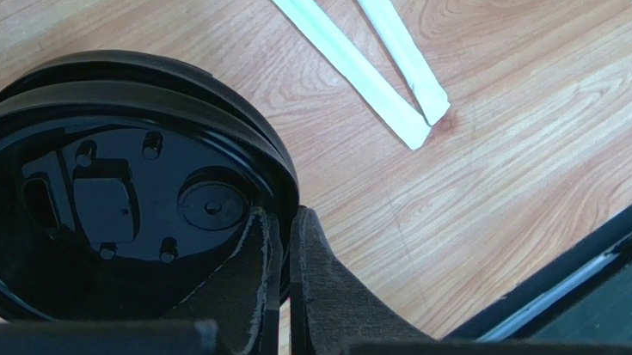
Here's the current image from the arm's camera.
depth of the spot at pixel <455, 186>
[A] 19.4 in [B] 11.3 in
B
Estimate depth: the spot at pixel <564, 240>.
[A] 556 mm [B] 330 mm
B
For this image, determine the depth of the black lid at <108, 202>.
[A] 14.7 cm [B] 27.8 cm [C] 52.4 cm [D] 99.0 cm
A
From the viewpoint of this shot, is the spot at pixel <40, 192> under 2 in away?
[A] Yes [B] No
B
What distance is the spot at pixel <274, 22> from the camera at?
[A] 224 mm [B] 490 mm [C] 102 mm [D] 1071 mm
A
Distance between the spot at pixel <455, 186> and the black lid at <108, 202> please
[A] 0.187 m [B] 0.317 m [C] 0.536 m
A
